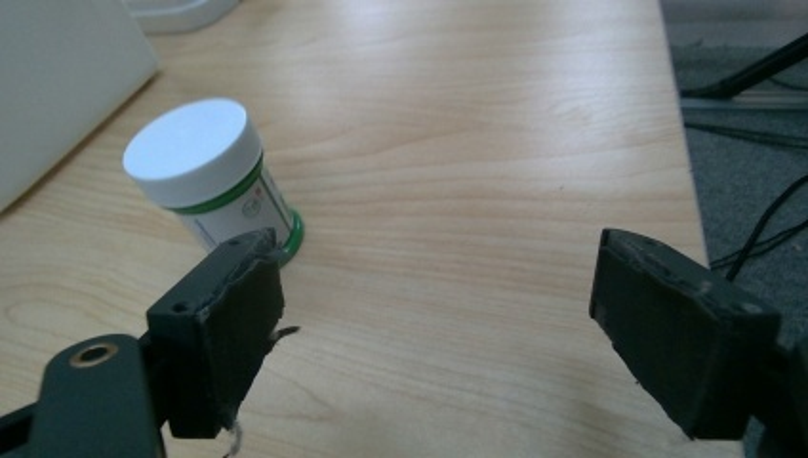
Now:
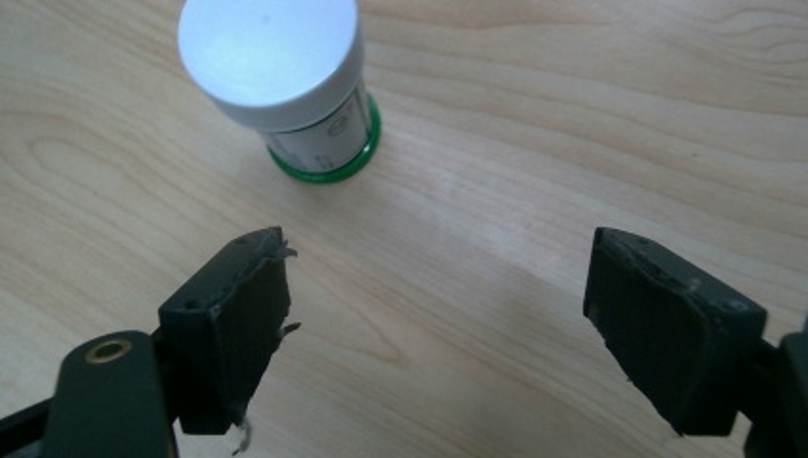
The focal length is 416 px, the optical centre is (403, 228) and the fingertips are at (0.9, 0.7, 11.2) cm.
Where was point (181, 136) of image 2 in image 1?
[140, 273]
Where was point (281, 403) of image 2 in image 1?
out of view
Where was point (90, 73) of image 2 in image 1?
[73, 247]
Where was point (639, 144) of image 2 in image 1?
[514, 191]
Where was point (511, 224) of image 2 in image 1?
[422, 271]
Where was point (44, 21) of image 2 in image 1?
[47, 224]
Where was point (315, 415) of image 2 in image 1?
out of view
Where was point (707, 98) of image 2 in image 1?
[557, 152]
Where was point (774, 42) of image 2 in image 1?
[591, 113]
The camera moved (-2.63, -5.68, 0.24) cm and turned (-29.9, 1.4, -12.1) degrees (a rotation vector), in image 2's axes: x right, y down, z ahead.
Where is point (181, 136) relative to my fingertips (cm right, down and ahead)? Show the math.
In image 1: (140, 273)
Lens distortion: small
With the camera's turn undone = (140, 273) rotated by (29.9, -1.4, 12.1) degrees = (112, -24)
Shift in y = -24 - 136 = -160 px
Pixels from centre = -24 - 228 = -252 px
Depth = (focal length * move down - pixels from centre * move ahead) / shift = (416 * (-5.68) - (-252) * 0.24) / (-160) = (-2362.88 - (-60.48)) / (-160) = -2302.4 / (-160) = 14.4 cm
Right of the camera = (x - centre x) * depth / focal length = (181 - 403) * 14.4 / 416 = -7.7 cm
Down from the camera = (y - centre y) * depth / focal length = (136 - 228) * 14.4 / 416 = -3.2 cm
Offset = (right, down, depth) - fingertips = (-7.7, -3.2, 14.4) - (0.9, 0.7, 11.2) = (-8.6, -3.9, 3.2) cm
Between the fingers? no
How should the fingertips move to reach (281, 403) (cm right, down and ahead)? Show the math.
In image 1: out of view, so can't triangulate
Estimated depth ≈ 12.4 cm
Right of the camera = (x - centre x) * depth / focal length = (281 - 403) * 12.4 / 416 = -3.6 cm
Down from the camera = (y - centre y) * depth / focal length = (403 - 228) * 12.4 / 416 = 5.2 cm
Offset = (right, down, depth) - fingertips = (-3.6, 5.2, 12.4) - (0.9, 0.7, 11.2) = (-4.5, 4.5, 1.2) cm
Between the fingers? no
